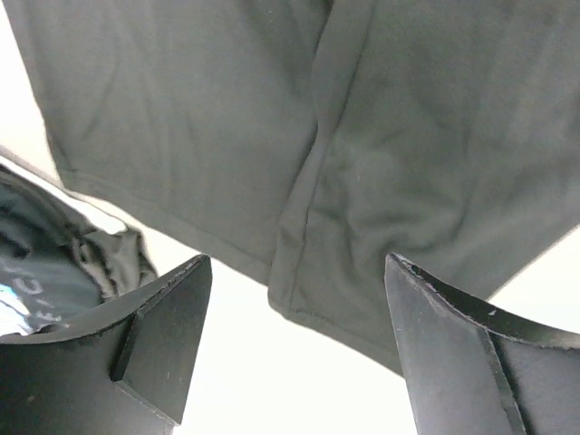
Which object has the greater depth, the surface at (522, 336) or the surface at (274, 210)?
surface at (274, 210)
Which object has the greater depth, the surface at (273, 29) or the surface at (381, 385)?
surface at (381, 385)
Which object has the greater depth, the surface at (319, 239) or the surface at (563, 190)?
surface at (319, 239)
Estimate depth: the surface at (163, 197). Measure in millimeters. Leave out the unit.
268
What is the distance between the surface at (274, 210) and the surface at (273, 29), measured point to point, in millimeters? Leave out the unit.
105
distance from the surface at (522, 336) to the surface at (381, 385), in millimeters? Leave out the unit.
264
